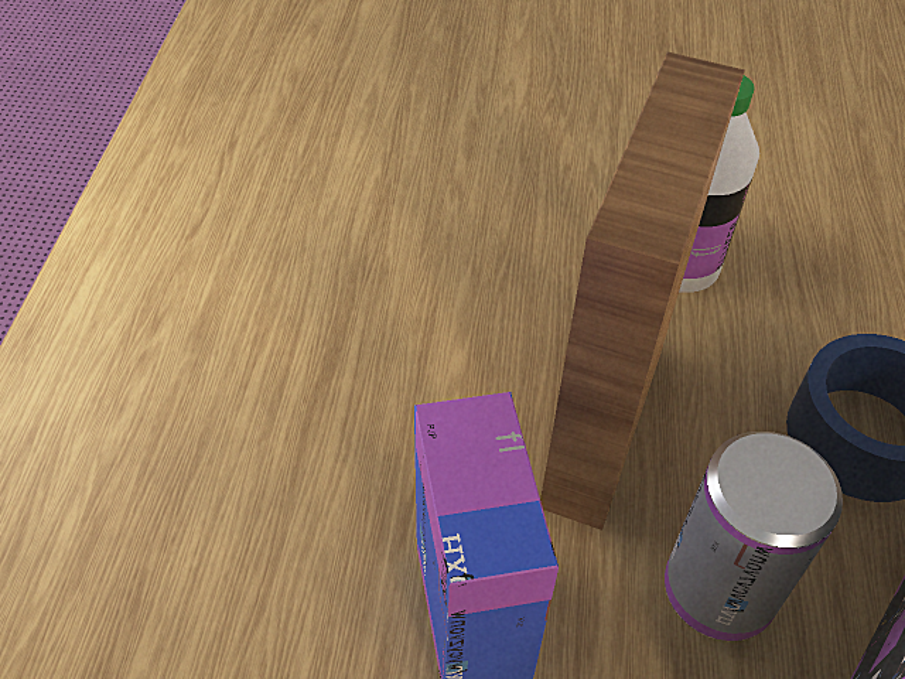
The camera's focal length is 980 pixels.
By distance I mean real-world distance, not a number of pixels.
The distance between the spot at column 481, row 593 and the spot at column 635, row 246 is 16 centimeters.
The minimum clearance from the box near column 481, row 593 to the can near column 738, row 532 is 9 centimeters.
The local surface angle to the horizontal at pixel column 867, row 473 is 90 degrees.
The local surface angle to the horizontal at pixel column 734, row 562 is 90 degrees.
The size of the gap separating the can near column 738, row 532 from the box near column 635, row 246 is 4 centimeters.
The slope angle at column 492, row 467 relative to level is 0 degrees.
